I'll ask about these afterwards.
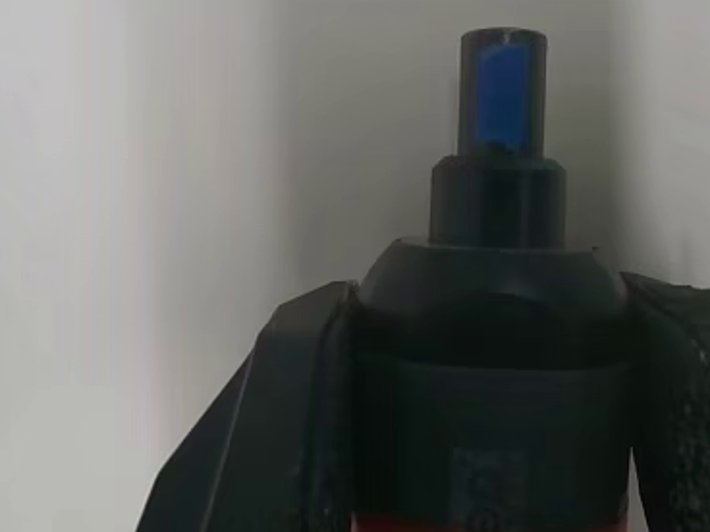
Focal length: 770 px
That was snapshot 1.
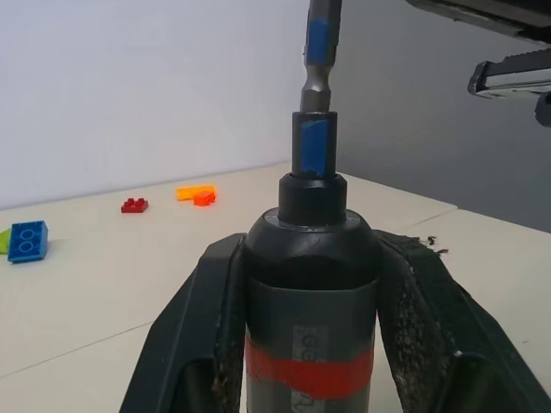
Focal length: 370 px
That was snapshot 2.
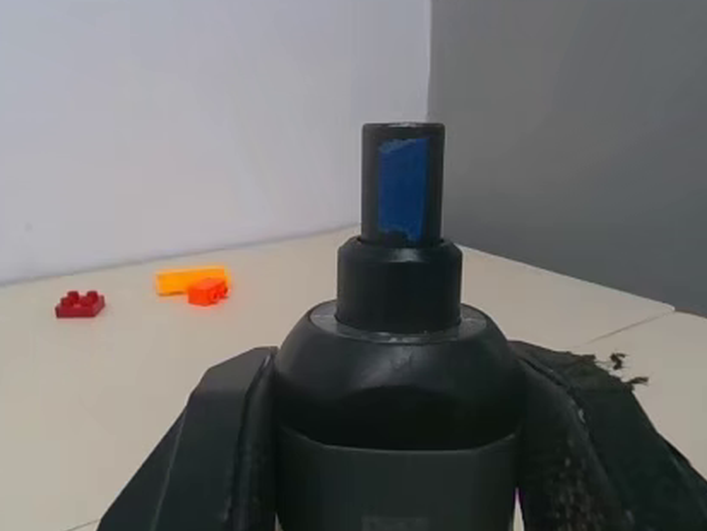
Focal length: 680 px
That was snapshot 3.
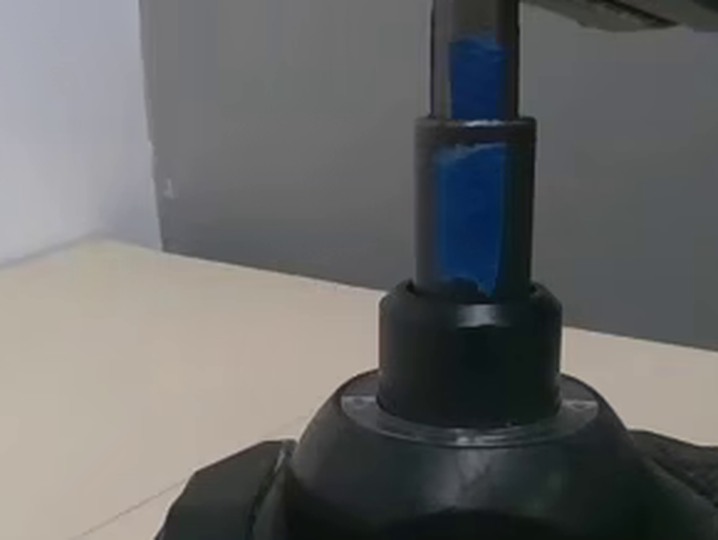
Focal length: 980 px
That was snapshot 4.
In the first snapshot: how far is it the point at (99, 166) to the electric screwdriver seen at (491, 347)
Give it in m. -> About 0.080 m.
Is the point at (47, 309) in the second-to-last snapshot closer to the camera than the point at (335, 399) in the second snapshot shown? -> No.
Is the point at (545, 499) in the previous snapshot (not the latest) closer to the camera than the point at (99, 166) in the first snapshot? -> Yes.
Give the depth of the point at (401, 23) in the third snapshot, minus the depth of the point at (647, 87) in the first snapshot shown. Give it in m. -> 0.755 m.
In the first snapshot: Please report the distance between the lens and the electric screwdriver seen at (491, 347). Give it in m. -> About 0.079 m.
